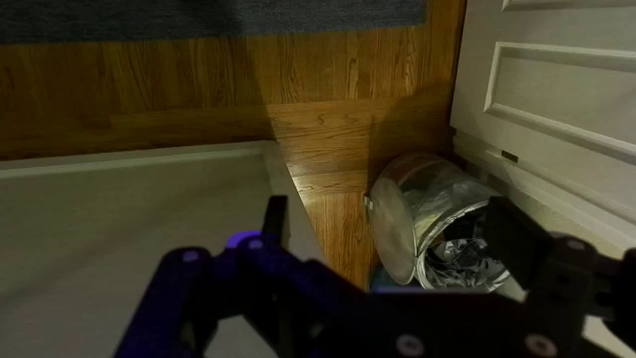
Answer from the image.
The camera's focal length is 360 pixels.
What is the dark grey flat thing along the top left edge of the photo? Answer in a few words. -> a rug or mat
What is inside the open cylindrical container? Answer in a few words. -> crinkled, shiny foil-like material
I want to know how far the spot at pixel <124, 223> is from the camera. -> Approx. 0.90 meters.
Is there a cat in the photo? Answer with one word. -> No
